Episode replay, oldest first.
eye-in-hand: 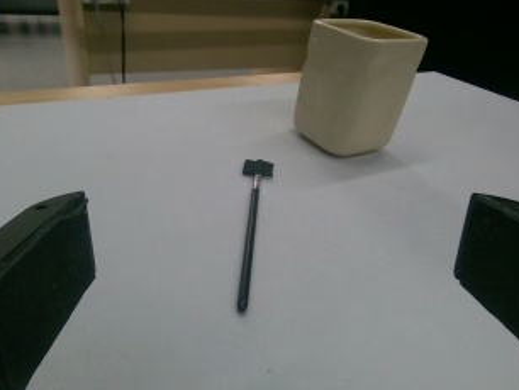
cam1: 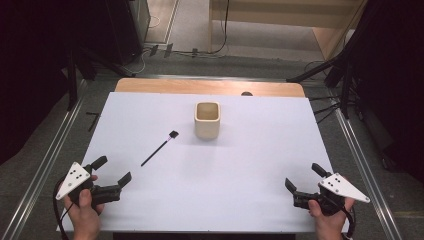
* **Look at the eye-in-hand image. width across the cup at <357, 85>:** 4 in.
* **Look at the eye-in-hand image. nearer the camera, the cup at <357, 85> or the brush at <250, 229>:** The brush.
